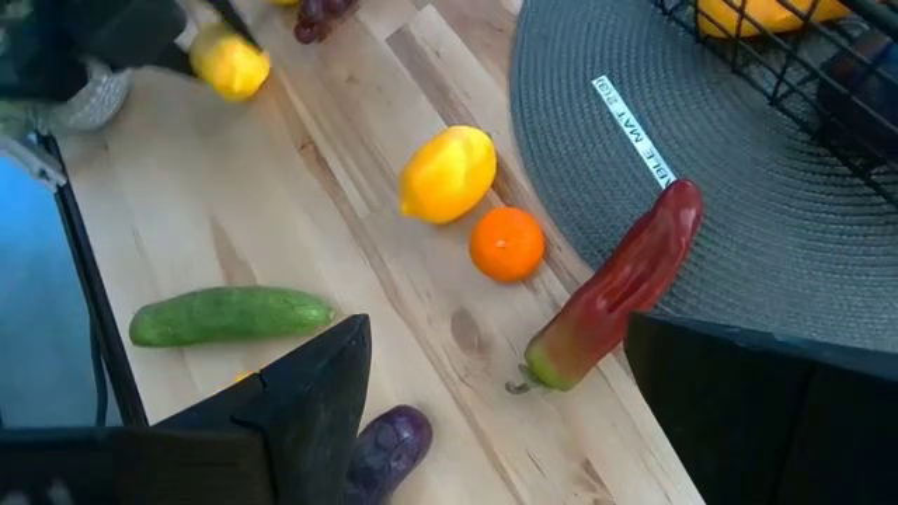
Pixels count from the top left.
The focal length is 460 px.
**Using only one horizontal arrow key, which one, left or right, walks a crosshair from the red chili at (616, 286) onto the cucumber?**
Left

**Looking from the camera, where would a wedge on the cucumber stop it from drifting sideways into the red chili at (616, 286), right or left?**
Right

